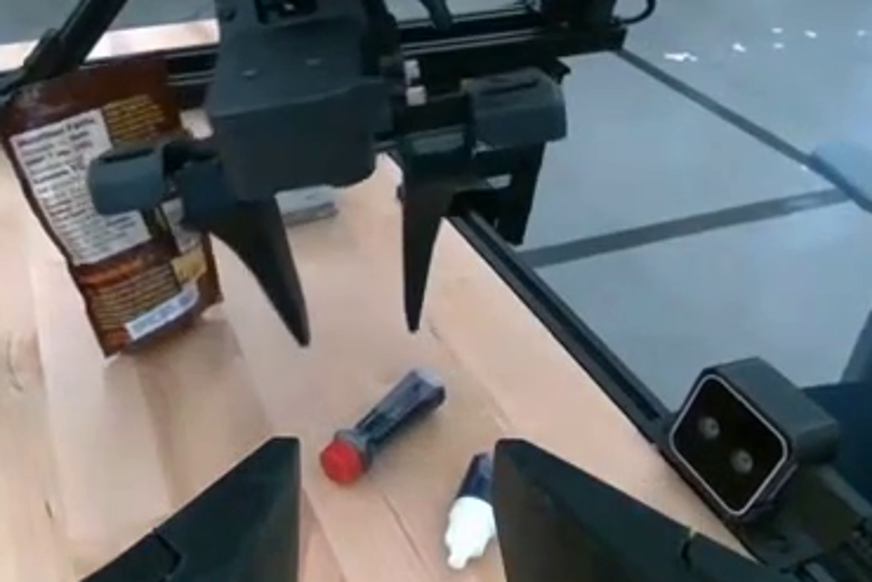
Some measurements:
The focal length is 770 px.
[request] If a vertical crop line were drawn between the brown packet at pixel (133, 276) and the red-capped bottle at pixel (382, 415), which side, right or left, should you keep to retain the brown packet at pixel (133, 276)? Format: JSON
[reply] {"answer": "left"}
[request] In this photo, which way should my eyes move to go from the brown packet at pixel (133, 276) to the red-capped bottle at pixel (382, 415), right or left? Format: JSON
[reply] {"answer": "right"}
